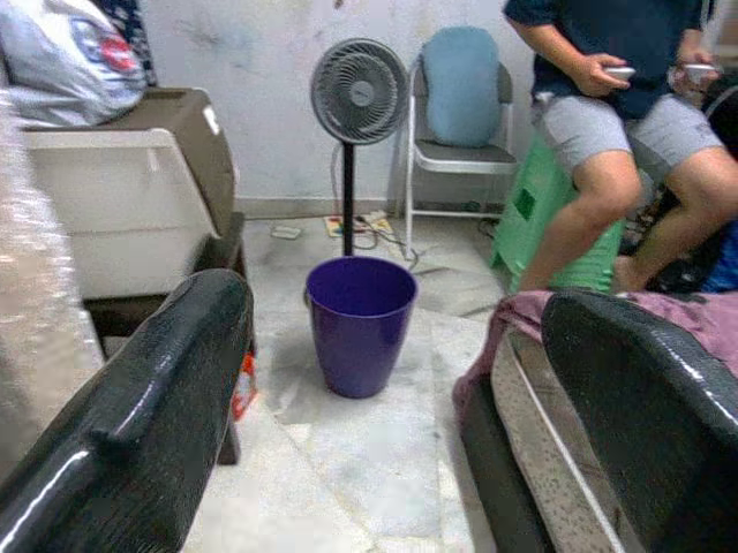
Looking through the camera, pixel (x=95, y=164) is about 25in away.
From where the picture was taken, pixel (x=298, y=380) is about 46in away.
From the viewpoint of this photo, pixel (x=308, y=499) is 36in away.
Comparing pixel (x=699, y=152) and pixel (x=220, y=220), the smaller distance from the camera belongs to pixel (x=220, y=220).
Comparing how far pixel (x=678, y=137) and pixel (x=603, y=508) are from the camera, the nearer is pixel (x=603, y=508).
